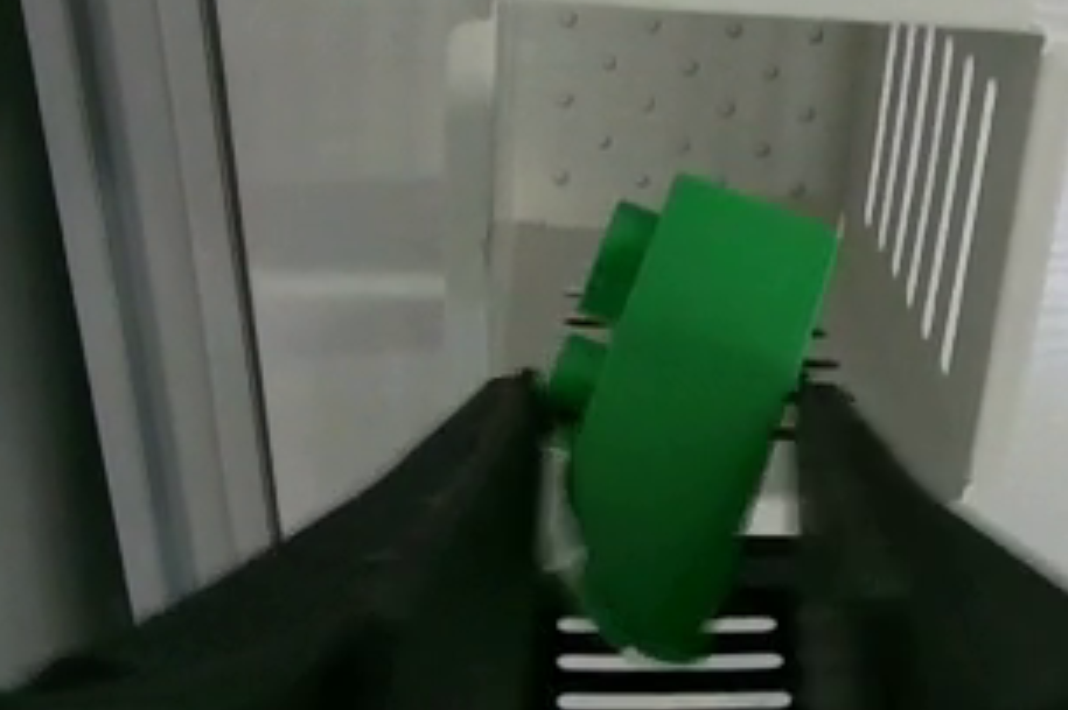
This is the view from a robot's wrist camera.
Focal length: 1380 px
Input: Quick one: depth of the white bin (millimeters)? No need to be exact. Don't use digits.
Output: two hundred ninety millimetres
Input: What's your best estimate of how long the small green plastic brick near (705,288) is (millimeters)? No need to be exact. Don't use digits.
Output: forty-six millimetres
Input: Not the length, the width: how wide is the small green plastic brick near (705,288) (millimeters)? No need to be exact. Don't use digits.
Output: twenty-four millimetres
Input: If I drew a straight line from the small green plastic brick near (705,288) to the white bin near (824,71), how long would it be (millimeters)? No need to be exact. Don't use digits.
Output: one hundred fifty-three millimetres
